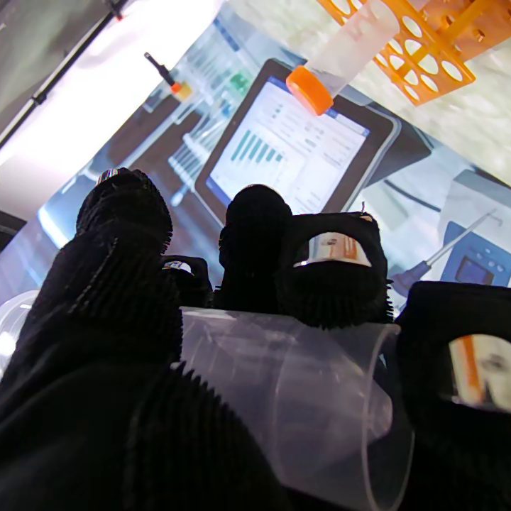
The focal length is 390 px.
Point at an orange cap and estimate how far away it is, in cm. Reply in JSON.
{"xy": [305, 86], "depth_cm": 25.2}
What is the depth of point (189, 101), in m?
1.015
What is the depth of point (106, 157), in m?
1.077
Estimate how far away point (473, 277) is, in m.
0.572
